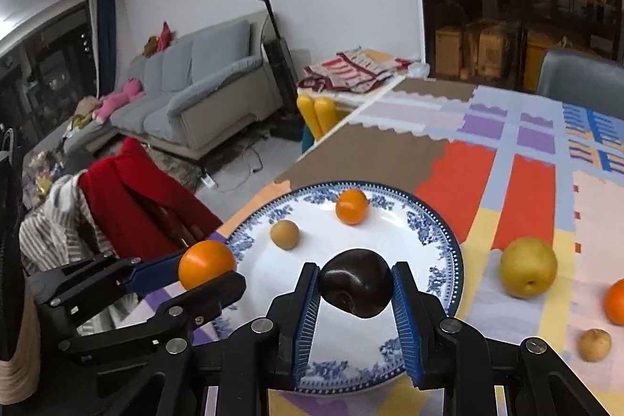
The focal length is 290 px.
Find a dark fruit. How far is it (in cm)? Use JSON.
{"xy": [355, 288], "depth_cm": 10.6}
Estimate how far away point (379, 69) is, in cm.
133.7
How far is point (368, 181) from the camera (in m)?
0.343
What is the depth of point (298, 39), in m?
1.788
